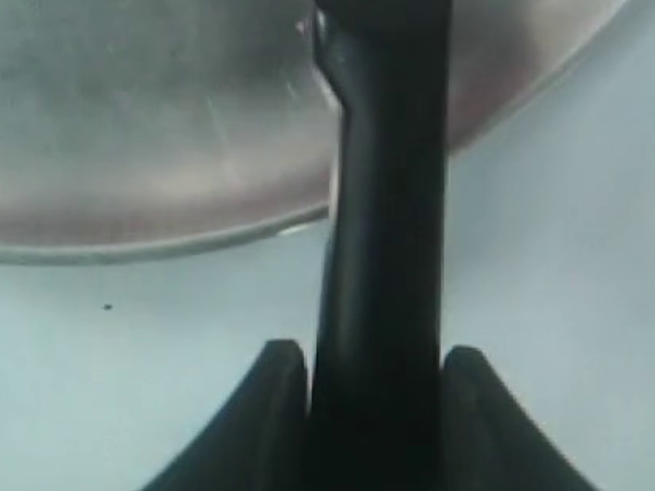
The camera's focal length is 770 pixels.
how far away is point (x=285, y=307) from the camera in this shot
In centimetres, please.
16.0 centimeters
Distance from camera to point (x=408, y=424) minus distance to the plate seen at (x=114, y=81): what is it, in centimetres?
-3.5 centimeters
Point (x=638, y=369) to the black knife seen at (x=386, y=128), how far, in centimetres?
8.7 centimeters
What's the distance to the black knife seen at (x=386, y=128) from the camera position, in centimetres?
11.2 centimeters
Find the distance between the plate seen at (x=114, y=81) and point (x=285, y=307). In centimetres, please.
5.5 centimeters
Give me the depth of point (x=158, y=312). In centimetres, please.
16.0 centimeters
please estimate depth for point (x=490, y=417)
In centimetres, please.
9.4 centimeters
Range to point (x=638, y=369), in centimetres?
16.1 centimeters
